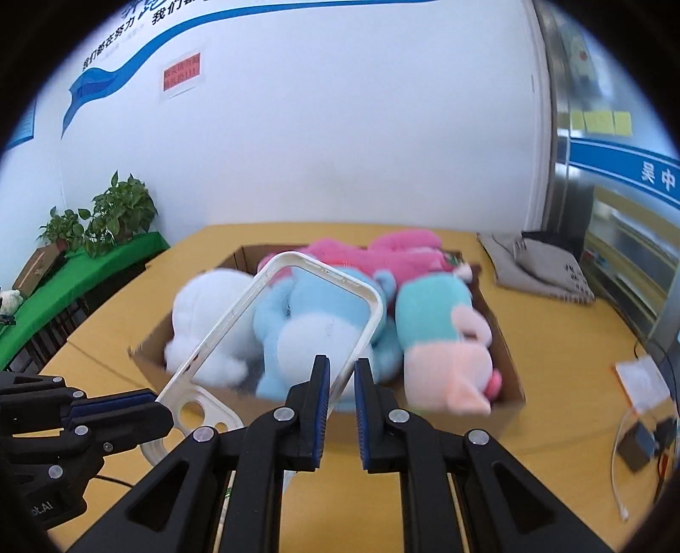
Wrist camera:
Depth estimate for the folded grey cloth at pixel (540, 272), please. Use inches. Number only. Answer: 19.2
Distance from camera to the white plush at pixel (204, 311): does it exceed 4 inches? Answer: Yes.
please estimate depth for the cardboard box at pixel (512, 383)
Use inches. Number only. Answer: 8.4
